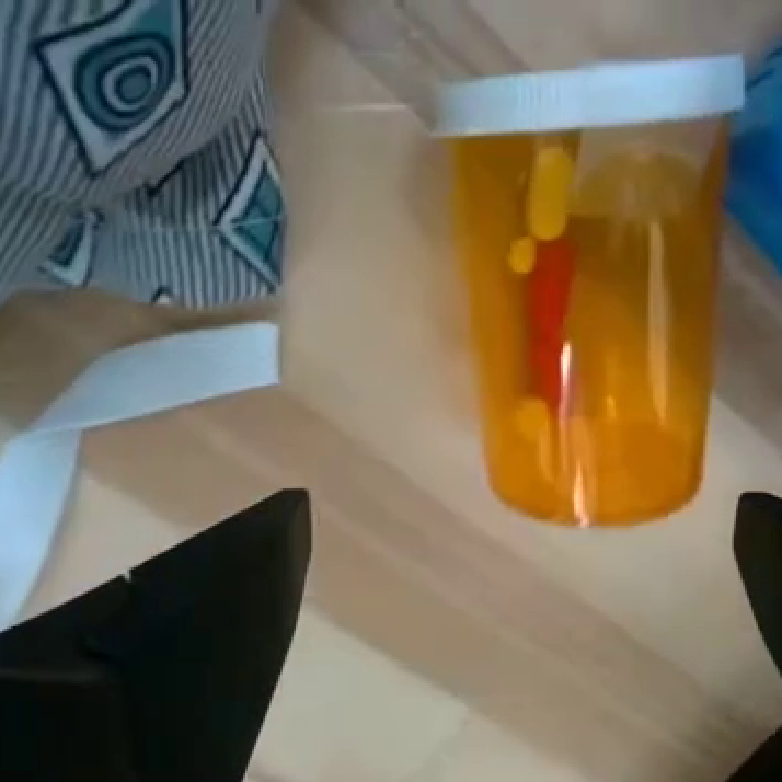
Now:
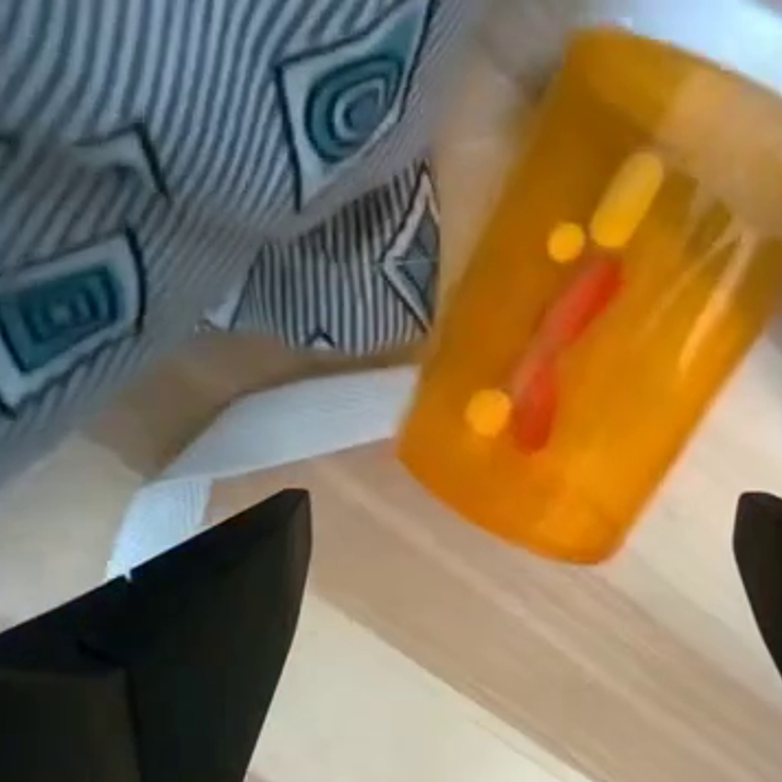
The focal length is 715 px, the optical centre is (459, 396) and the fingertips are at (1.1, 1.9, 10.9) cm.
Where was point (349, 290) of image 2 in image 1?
[186, 249]
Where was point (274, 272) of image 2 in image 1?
[113, 233]
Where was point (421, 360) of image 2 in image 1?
[275, 316]
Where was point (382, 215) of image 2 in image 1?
[216, 179]
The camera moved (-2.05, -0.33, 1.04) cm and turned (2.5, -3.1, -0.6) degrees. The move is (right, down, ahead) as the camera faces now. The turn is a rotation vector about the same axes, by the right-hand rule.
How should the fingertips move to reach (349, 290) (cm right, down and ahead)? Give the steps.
In image 1: (186, 249)
Lens distortion: small
Without the rotation = (186, 249) rotated by (-2.5, 3.1, 0.6) degrees = (233, 281)
Disparity in x = 233 - 349 = -116 px
Pixels from centre = 233 - 459 = -226 px
Depth = (focal length * move right - pixels from centre * move ahead) / disparity = (715 * (-2.05) - (-226) * 1.04) / (-116) = (-1465.75 - (-235.04)) / (-116) = -1230.71 / (-116) = 10.6 cm
Right of the camera = (x - centre x) * depth / focal length = (349 - 459) * 10.6 / 715 = -1.6 cm
Down from the camera = (y - centre y) * depth / focal length = (290 - 396) * 10.6 / 715 = -1.6 cm
From the fingertips = (right, down, depth) - fingertips = (-1.6, -1.6, 10.6) - (1.1, 1.9, 10.9) = (-2.7, -3.5, -0.3) cm
Between the fingers? no
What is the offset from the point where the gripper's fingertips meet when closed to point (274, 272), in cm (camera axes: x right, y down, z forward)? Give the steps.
In image 1: (113, 233)
Lens distortion: small
Without the rotation = (113, 233) rotated by (-2.5, 3.1, 0.6) degrees = (164, 266)
Disparity in x = 164 - 274 = -110 px
Pixels from centre = 164 - 459 = -295 px
Depth = (focal length * move right - pixels from centre * move ahead) / disparity = (715 * (-2.05) - (-295) * 1.04) / (-110) = (-1465.75 - (-306.8)) / (-110) = -1158.95 / (-110) = 10.5 cm
Right of the camera = (x - centre x) * depth / focal length = (274 - 459) * 10.5 / 715 = -2.7 cm
Down from the camera = (y - centre y) * depth / focal length = (272 - 396) * 10.5 / 715 = -1.8 cm
From the fingertips = (right, down, depth) - fingertips = (-2.7, -1.8, 10.5) - (1.1, 1.9, 10.9) = (-3.8, -3.7, -0.4) cm
Between the fingers? no
